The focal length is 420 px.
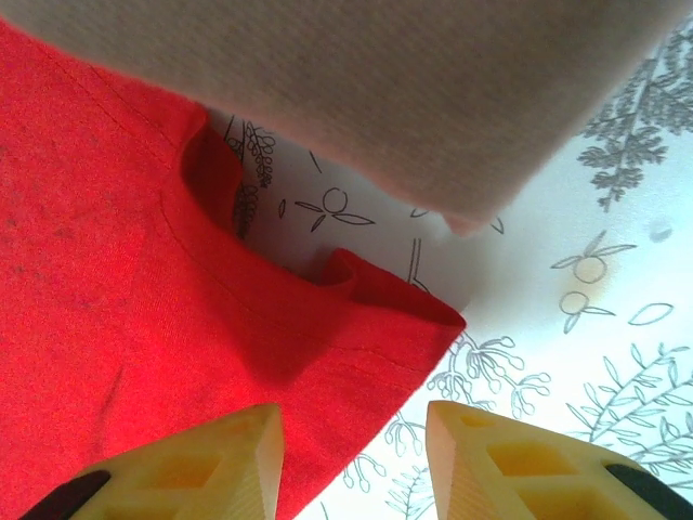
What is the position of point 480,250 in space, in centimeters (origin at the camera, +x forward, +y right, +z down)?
(10.3, 3.2, -0.2)

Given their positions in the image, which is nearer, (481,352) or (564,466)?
(564,466)

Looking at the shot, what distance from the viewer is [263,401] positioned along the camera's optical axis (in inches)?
4.92

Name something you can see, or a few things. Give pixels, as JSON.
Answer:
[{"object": "dusty pink t-shirt", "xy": [379, 88]}]

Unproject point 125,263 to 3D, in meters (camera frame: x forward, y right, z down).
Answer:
(0.131, -0.070, 0.001)

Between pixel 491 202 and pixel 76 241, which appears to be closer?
pixel 491 202

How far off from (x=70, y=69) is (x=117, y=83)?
1.4 cm

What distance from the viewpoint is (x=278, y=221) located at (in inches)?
4.52

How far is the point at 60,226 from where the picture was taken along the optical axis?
0.435 feet

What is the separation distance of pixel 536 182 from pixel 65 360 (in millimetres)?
165

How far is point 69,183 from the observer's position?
12.7 centimetres

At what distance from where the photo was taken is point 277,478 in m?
0.088

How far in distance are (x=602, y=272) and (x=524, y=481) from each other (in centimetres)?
5.9

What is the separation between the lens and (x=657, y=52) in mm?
82

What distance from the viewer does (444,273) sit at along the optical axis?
4.23 inches

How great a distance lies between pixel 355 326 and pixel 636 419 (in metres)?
0.076

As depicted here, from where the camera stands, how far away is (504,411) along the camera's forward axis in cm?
11.6

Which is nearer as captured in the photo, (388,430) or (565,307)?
(565,307)
